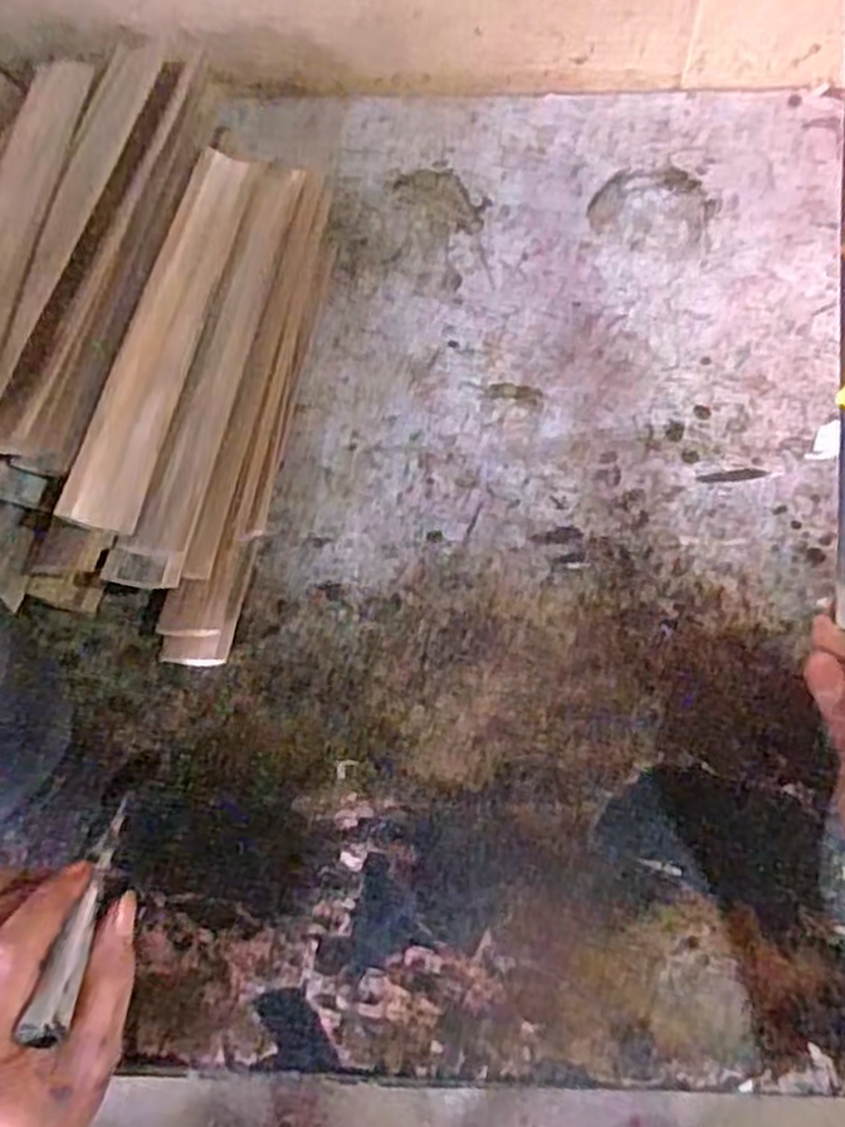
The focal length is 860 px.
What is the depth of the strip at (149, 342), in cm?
56.3
